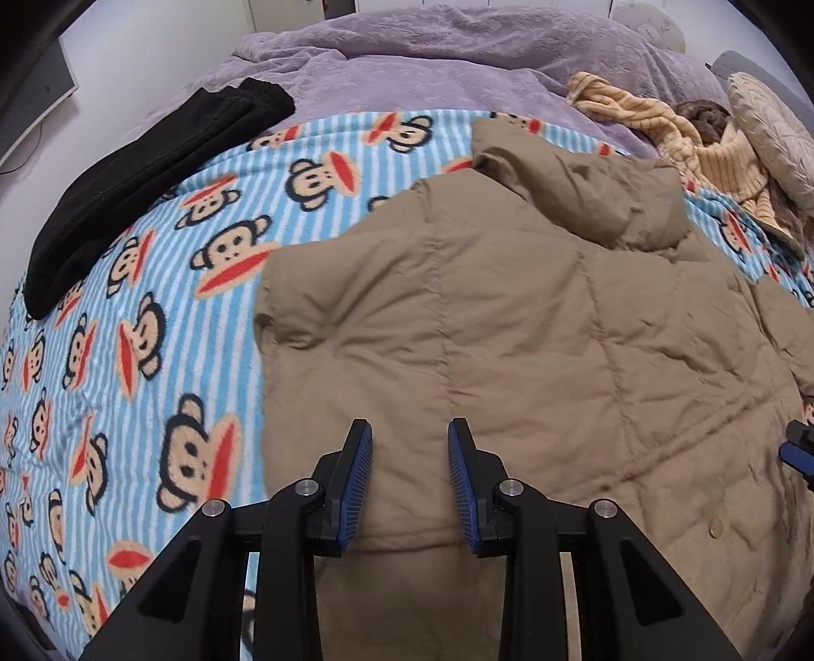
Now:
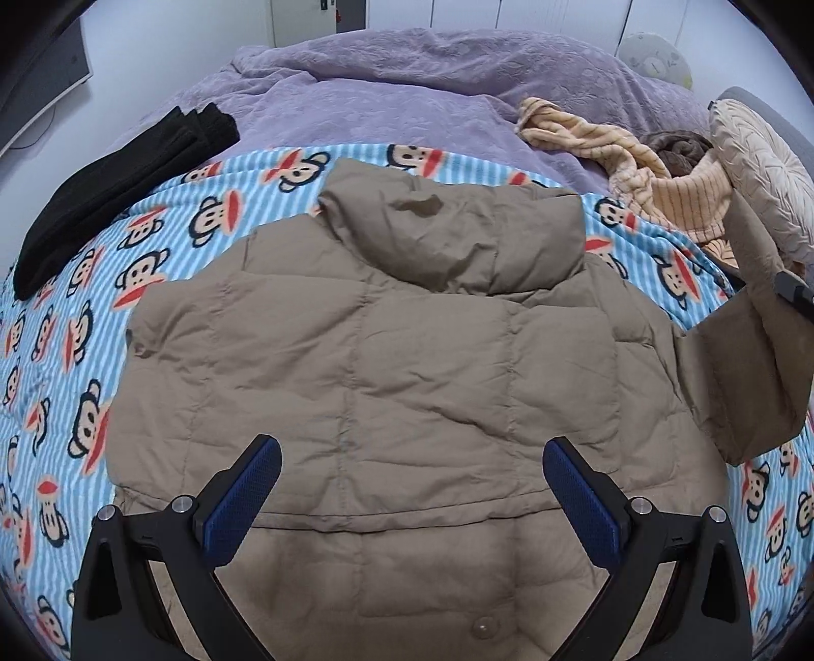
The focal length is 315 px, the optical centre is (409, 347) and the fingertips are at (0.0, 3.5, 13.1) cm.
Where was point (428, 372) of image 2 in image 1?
[651, 318]
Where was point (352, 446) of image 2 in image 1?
[624, 392]
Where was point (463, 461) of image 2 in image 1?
[688, 389]
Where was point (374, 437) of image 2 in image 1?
[639, 380]
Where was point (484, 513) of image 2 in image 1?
[705, 430]
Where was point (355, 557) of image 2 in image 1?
[634, 502]
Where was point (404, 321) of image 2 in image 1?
[616, 274]
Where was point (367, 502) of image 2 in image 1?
[646, 441]
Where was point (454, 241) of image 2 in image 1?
[616, 204]
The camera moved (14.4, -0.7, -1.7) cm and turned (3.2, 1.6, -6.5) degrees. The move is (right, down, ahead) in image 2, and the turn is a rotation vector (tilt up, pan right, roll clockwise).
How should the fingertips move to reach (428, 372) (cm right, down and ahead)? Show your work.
Same point in image 1: (651, 318)
Lens distortion: too large to triangulate
Depth ~ 17.8 cm
Right of the camera = (x - centre x) * depth / focal length = (428 - 409) * 17.8 / 315 = 1.1 cm
Down from the camera = (y - centre y) * depth / focal length = (372 - 347) * 17.8 / 315 = 1.4 cm
From the fingertips = (right, down, depth) - fingertips = (1.1, 1.4, 17.8) - (0.0, 3.5, 13.1) = (1.1, -2.1, 4.7) cm
If I closed now, would that point be between the fingertips? no
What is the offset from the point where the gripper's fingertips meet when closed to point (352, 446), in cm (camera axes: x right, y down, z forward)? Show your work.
Same point in image 1: (624, 392)
Lens distortion: too large to triangulate
Depth ~ 15.9 cm
Right of the camera ~ -3.0 cm
Down from the camera ~ 5.2 cm
From the fingertips = (right, down, depth) - fingertips = (-3.0, 5.2, 15.9) - (0.0, 3.5, 13.1) = (-3.0, 1.7, 2.8) cm
If I closed now, would that point be between the fingertips? no
